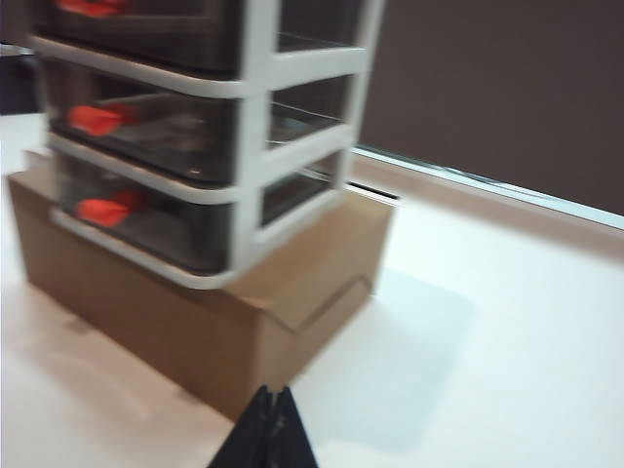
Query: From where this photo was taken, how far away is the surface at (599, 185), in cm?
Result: around 58.4 cm
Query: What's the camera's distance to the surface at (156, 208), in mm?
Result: around 230 mm
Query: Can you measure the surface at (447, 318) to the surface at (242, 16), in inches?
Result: around 11.9 in
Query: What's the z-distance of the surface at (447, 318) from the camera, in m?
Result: around 0.390 m
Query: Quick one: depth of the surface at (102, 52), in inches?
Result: around 7.9 in
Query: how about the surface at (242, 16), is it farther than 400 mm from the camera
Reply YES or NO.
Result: NO
